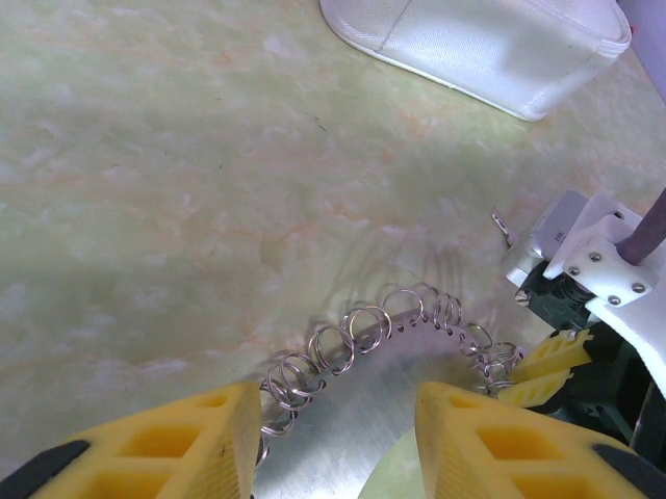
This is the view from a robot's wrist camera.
Q1. how much further is the white zipped case located at column 489, row 47 than the point at column 210, row 442 from the cam
A1. Approximately 9.8 in.

Q2. the point at column 402, row 138 or the point at column 172, row 429 nearer to camera
A2. The point at column 172, row 429.

Q3. Distance of the point at column 407, row 243 from the lens?
A3. Approximately 10.3 in.

Q4. Estimate the distance from the camera to the point at column 321, row 477.
A4. Approximately 7.2 in.

Q5. How far is the point at column 73, row 201 from me, looking through this camera?
A5. Approximately 7.2 in.

